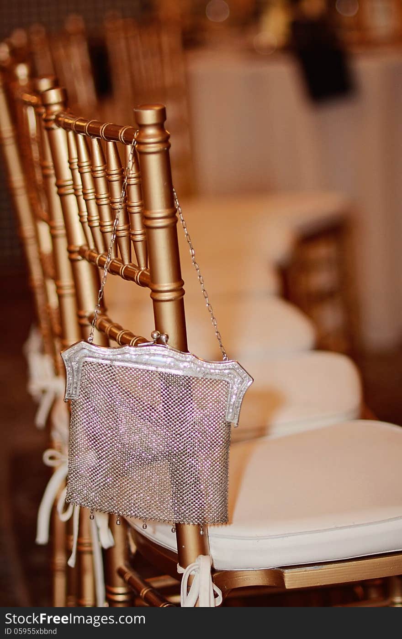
Q: How far away does the white ribbon bow located at (66,513) sit from the point where this was shot?
a. 3.17 m
b. 6.64 m
c. 1.51 m
A: c.
Q: How far away does the white seat cushion located at (232,317) sit from the point where this was shot?
a. 1.98 m
b. 1.28 m
A: a.
Q: How far away does the silver beaded purse located at (150,427) sit from the point where this was shot?
a. 2.67 m
b. 0.59 m
c. 1.25 m
A: c.
Q: How far away does point (164,333) sit from the point where this was shot?
a. 0.68 m
b. 1.24 m
A: b.
Q: How far away does the chair backrest located at (133,230) sit from the point where this was shot?
a. 1.83 m
b. 1.25 m
A: b.
Q: How far away does point (307,222) sit from the point where this was shot?
a. 4.07 m
b. 6.29 m
c. 2.64 m
d. 1.71 m
A: c.
